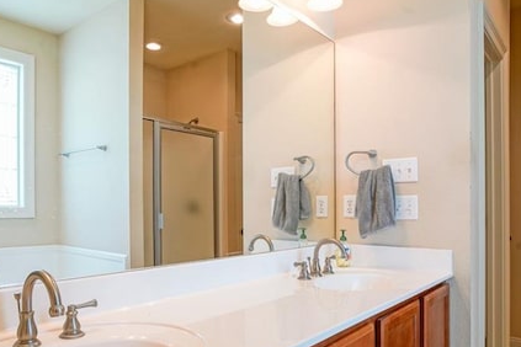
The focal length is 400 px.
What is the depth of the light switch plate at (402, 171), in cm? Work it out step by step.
Edges: (382, 164), (418, 164)
Real span ~ 17.1 cm
Span in pixels = 418 - 382 = 36 px
Depth = focal length * real span / span in pixels = 400 * 17.1 / 36 = 190.0 cm
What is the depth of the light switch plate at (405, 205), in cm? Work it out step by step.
Edges: (407, 194), (407, 220)
Real span ~ 12.3 cm
Span in pixels = 220 - 194 = 26 px
Depth = focal length * real span / span in pixels = 400 * 12.3 / 26 = 189.2 cm
